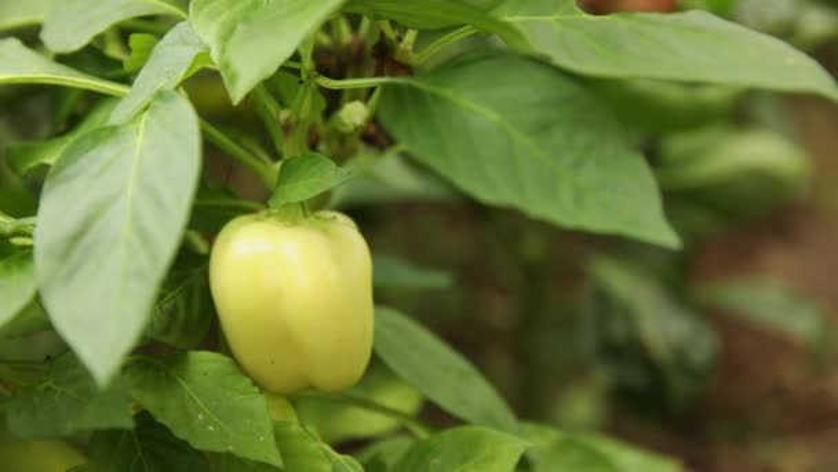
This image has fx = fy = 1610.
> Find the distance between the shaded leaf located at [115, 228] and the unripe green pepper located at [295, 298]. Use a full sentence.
The actual distance between the shaded leaf located at [115, 228] and the unripe green pepper located at [295, 298] is close to 0.116 m.
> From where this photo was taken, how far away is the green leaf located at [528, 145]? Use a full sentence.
The distance from the camera to the green leaf located at [528, 145] comes out to 0.776 m.
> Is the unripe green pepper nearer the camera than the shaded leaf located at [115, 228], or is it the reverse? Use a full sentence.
Between the shaded leaf located at [115, 228] and the unripe green pepper, the nearer to the camera turns out to be the shaded leaf.
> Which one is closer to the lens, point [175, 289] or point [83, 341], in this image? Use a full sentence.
Measured from the camera, the closer of point [175, 289] and point [83, 341] is point [83, 341].
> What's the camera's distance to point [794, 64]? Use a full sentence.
Point [794, 64] appears at a camera distance of 0.633 m.
